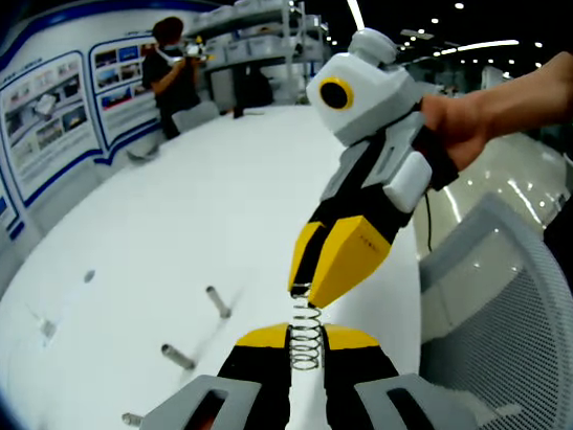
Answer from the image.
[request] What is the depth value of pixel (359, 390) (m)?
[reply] 0.05 m
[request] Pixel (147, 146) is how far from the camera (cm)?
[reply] 91 cm
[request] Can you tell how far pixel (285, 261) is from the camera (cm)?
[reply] 34 cm
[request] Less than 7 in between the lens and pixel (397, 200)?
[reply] yes
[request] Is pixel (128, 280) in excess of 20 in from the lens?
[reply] no
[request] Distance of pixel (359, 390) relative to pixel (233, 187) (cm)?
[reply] 53 cm
